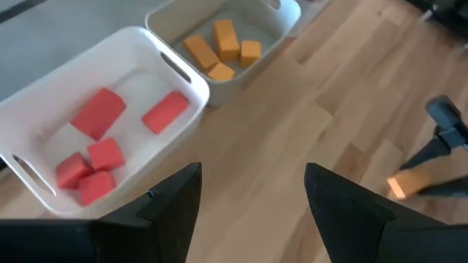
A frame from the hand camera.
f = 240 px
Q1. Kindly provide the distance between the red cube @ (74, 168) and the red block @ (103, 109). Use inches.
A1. 3.2

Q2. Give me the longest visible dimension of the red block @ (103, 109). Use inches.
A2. 2.4

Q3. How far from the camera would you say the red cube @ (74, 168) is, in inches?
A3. 10.5

